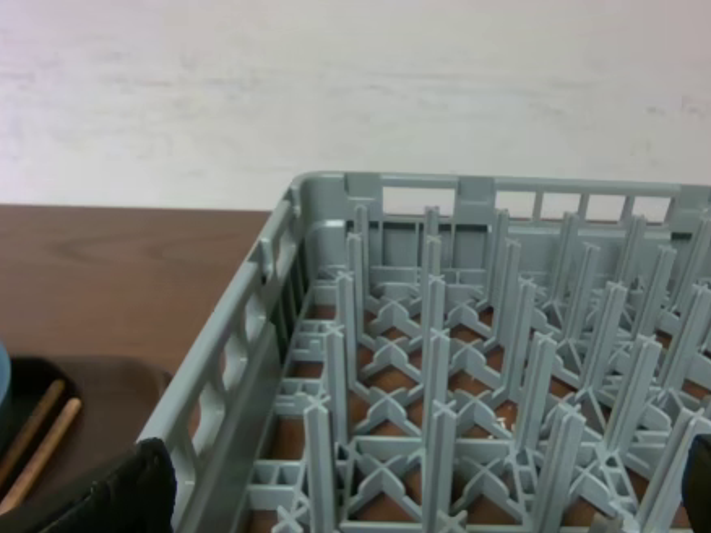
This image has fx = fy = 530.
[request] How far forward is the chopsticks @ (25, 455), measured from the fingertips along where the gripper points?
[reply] Approx. 158 millimetres.
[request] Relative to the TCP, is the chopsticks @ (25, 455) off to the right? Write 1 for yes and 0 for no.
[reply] 0
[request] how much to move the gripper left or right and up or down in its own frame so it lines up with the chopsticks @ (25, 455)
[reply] 224 millimetres left; 138 millimetres down.
